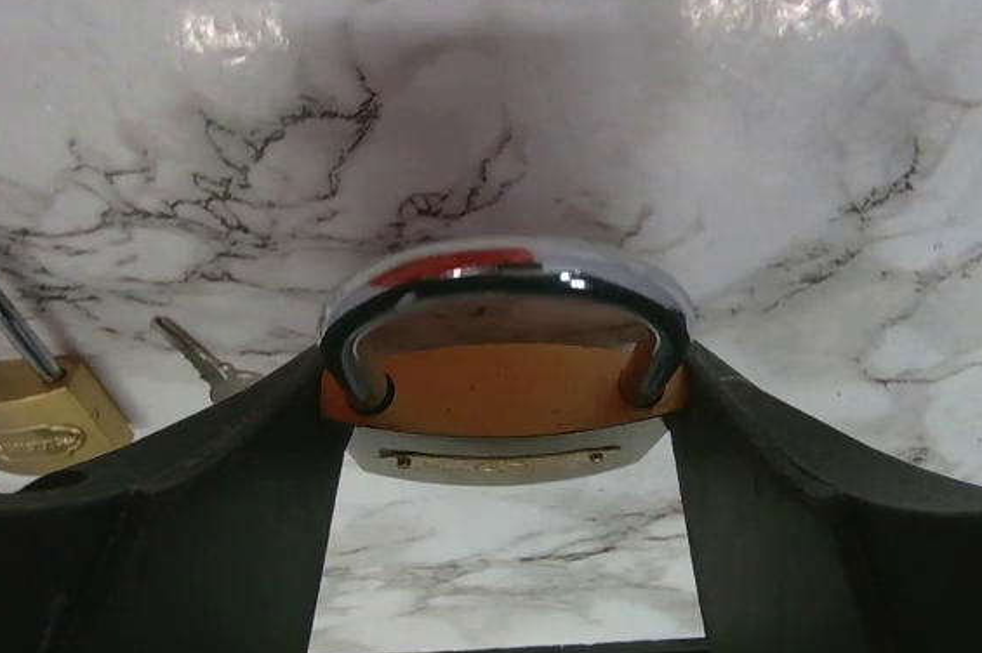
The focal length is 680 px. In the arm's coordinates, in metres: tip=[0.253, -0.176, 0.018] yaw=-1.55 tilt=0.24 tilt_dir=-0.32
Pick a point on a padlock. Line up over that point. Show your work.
Padlock: at (53, 419)
Spot straight below the gripper: (512, 349)
Error right in the image ~ -0.100 m
Error up in the image ~ -0.010 m
Image right, in the arm's axes = (cos(yaw), sin(yaw)) = (cos(-1.55), sin(-1.55)) = (0.021, -1.000)
Image up, in the arm's axes = (-sin(yaw), cos(yaw)) = (1.000, 0.021)
Move = error right * image right + error up * image up = -0.100 * (0.021, -1.000) + (-0.010) * (1.000, 0.021) = (-0.012, 0.100) m
New position = tip + move = (0.253, -0.176) + (-0.012, 0.100) = (0.241, -0.076) m
Length of the move = sqrt((-0.012)**2 + 0.100**2) = 0.101 m
Lined up before the move (within 0.02 m)? 0.101 >= 0.02, so no
